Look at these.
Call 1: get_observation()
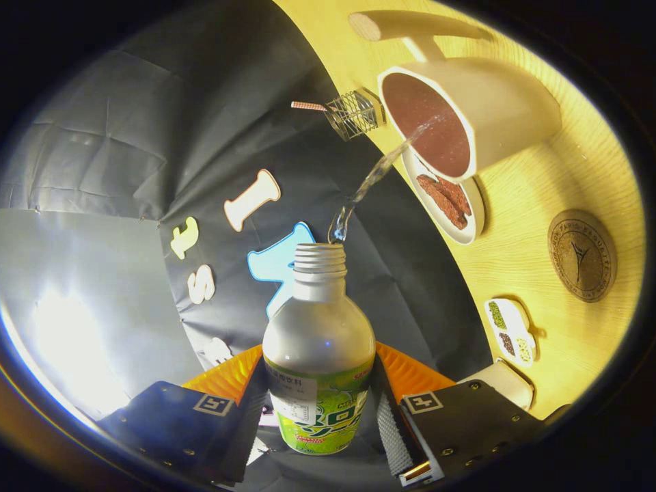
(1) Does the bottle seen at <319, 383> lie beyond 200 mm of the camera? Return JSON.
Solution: {"answer": false}
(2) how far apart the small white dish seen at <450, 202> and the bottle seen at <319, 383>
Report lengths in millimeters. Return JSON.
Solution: {"answer_mm": 301}
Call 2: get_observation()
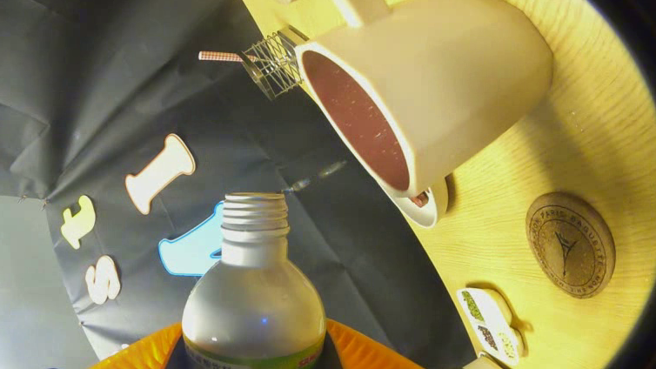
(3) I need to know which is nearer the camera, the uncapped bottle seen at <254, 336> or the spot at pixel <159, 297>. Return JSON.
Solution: {"answer": "uncapped bottle seen at <254, 336>"}
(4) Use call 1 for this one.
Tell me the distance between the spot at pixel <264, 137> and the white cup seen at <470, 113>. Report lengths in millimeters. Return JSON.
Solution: {"answer_mm": 969}
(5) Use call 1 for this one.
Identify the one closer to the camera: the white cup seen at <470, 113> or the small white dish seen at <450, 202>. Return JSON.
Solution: {"answer": "white cup"}
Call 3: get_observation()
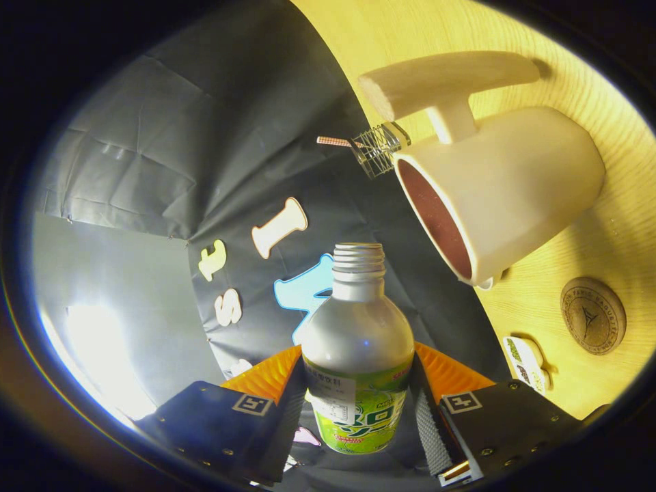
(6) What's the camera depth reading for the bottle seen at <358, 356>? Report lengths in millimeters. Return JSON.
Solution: {"answer_mm": 89}
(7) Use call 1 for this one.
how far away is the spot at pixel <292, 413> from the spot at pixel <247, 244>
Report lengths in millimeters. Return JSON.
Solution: {"answer_mm": 772}
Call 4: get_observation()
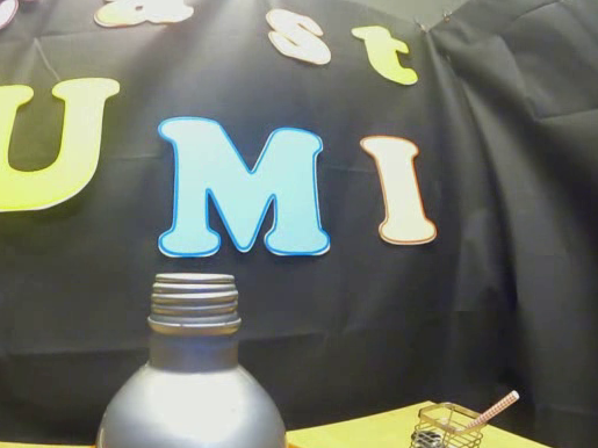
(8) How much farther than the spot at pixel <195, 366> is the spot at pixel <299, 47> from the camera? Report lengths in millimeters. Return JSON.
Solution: {"answer_mm": 760}
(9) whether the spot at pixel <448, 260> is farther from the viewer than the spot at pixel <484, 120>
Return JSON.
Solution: {"answer": false}
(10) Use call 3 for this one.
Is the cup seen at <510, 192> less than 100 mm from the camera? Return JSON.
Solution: {"answer": true}
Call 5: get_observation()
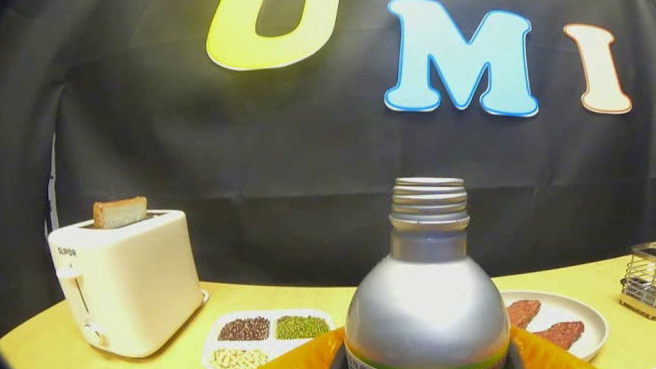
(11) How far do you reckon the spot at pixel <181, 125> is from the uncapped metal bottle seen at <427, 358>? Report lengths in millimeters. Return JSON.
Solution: {"answer_mm": 623}
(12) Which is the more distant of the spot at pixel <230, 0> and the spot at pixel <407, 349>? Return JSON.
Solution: {"answer": "spot at pixel <230, 0>"}
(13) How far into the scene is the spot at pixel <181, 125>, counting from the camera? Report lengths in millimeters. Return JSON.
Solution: {"answer_mm": 584}
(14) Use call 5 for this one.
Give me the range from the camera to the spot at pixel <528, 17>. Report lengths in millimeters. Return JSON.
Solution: {"answer_mm": 553}
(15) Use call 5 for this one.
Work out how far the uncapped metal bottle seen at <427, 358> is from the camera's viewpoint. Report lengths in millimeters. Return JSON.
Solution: {"answer_mm": 83}
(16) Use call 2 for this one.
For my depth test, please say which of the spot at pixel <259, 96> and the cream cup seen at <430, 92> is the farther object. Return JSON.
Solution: {"answer": "spot at pixel <259, 96>"}
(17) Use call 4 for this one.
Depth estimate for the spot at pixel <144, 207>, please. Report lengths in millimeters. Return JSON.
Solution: {"answer_mm": 584}
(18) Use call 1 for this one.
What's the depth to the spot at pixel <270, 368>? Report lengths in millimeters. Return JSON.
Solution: {"answer_mm": 98}
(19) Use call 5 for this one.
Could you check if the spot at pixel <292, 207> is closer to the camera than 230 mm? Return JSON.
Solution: {"answer": false}
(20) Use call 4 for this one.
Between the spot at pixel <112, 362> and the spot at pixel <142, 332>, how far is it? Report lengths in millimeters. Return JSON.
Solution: {"answer_mm": 75}
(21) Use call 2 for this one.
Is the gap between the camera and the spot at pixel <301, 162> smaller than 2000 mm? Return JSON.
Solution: {"answer": true}
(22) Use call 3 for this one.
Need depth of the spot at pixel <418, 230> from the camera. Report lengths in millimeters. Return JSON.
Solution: {"answer_mm": 591}
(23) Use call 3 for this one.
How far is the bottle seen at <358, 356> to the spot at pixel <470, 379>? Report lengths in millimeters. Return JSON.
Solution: {"answer_mm": 59}
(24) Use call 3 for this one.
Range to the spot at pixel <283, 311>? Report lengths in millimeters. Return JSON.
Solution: {"answer_mm": 775}
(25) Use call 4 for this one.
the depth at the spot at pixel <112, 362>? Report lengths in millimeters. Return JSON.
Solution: {"answer_mm": 497}
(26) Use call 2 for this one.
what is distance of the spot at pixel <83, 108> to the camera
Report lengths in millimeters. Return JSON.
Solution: {"answer_mm": 713}
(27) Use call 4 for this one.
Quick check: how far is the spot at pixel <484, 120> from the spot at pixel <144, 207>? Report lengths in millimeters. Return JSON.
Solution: {"answer_mm": 1037}
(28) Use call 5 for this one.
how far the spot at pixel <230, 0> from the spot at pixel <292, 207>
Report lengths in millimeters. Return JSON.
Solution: {"answer_mm": 529}
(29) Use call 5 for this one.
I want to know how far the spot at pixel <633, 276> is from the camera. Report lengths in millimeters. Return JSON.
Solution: {"answer_mm": 297}
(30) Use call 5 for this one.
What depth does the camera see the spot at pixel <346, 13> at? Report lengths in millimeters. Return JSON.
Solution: {"answer_mm": 571}
